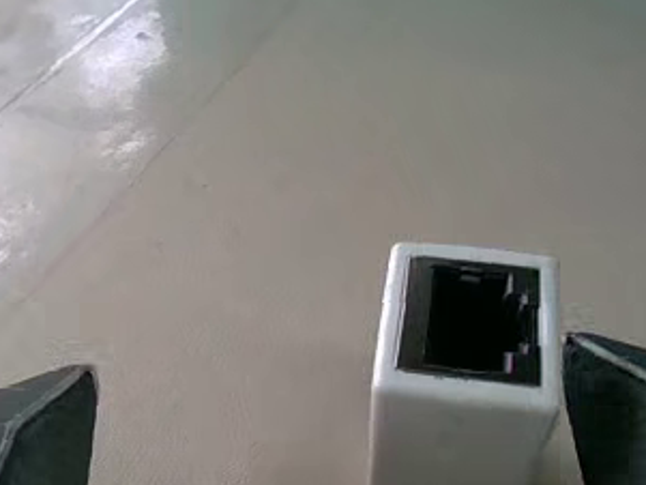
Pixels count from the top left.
measured distance the point at (320, 95) to the white coupler at (466, 404): 0.11 metres
foreground pick, the white coupler at (466, 404) vs the point at (451, 168): the white coupler at (466, 404)
measured depth of the point at (554, 265): 0.09 metres
farther from lens, the point at (89, 471) or the point at (196, 368): the point at (196, 368)
